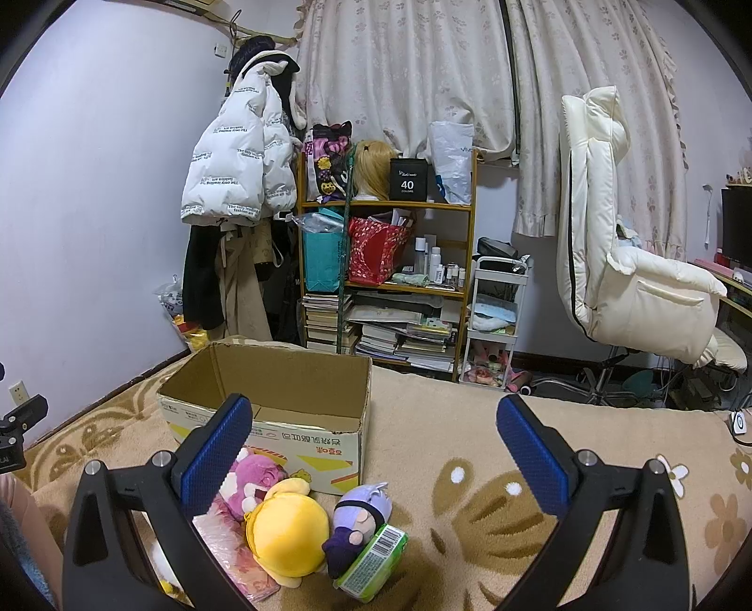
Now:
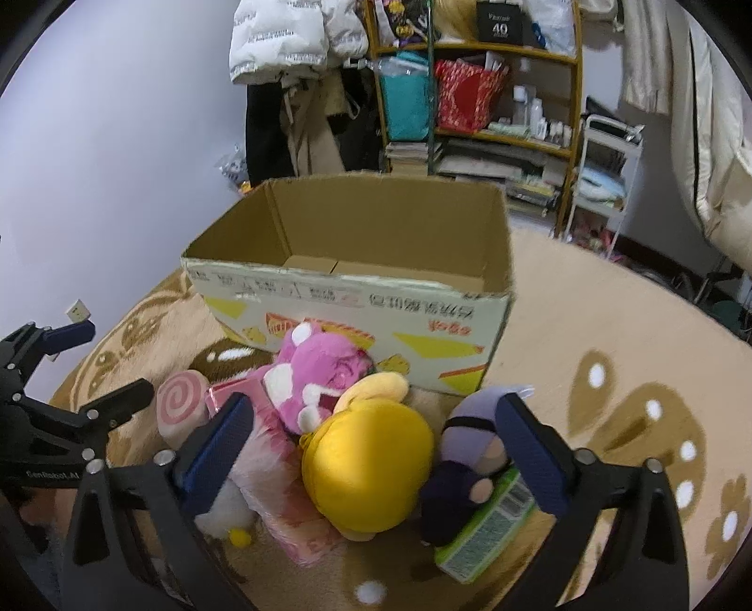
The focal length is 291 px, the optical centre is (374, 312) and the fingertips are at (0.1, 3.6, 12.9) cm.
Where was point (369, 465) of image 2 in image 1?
[287, 528]
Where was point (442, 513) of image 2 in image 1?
[337, 555]
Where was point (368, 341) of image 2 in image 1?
[283, 460]
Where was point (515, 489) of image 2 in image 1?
[381, 539]
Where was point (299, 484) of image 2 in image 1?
[245, 546]
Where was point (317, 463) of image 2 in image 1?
[255, 528]
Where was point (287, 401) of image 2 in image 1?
[233, 495]
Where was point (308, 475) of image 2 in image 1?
[250, 536]
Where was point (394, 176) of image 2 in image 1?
[301, 348]
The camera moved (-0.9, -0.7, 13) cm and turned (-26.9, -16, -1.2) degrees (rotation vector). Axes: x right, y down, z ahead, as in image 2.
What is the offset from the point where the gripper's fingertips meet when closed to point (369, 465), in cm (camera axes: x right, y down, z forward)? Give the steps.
Match in image 1: (287, 528)
Lens distortion: too large to triangulate
Depth ≈ 14.2 cm
Right of the camera ≈ -0.3 cm
Down from the camera ≈ 8.3 cm
From the fingertips = (right, down, depth) - fingertips = (-0.3, 8.3, 14.2) - (0.1, 3.6, 12.9) = (-0.4, 4.7, 1.3) cm
Would the fingertips close on that exact spot? no
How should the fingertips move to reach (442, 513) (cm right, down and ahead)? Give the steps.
Match in image 1: (337, 555)
Lens distortion: too large to triangulate
Depth ≈ 12.5 cm
Right of the camera ≈ 3.6 cm
Down from the camera ≈ 10.8 cm
From the fingertips = (right, down, depth) - fingertips = (3.6, 10.8, 12.5) - (0.1, 3.6, 12.9) = (3.5, 7.2, -0.4) cm
Would the fingertips close on that exact spot? no
